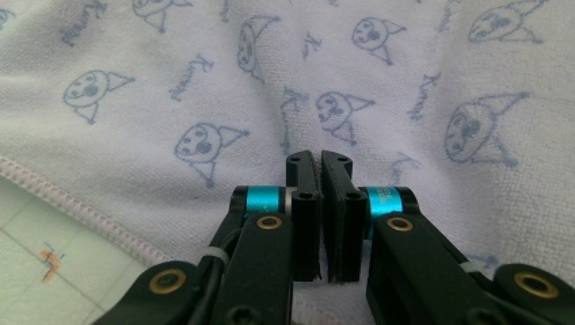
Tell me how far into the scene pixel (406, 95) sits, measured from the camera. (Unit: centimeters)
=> 13.9
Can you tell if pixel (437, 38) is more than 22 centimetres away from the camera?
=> no
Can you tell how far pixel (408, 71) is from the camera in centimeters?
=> 14.8
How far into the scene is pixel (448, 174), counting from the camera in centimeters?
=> 10.9
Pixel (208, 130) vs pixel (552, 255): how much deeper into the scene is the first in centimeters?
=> 3.0
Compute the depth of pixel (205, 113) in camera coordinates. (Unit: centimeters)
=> 12.0
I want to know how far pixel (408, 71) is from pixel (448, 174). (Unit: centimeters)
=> 6.4
